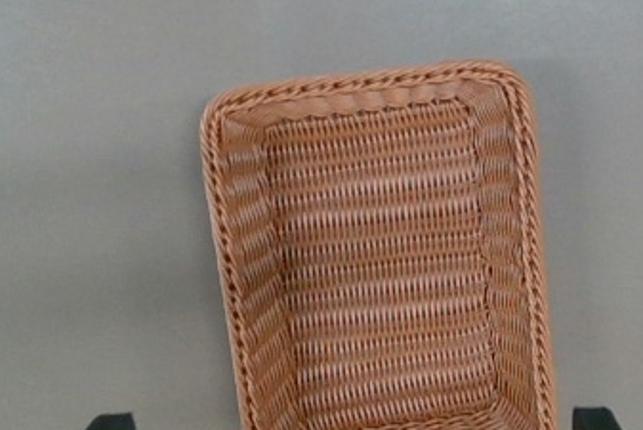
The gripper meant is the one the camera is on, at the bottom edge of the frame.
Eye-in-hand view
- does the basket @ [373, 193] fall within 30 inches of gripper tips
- Yes.
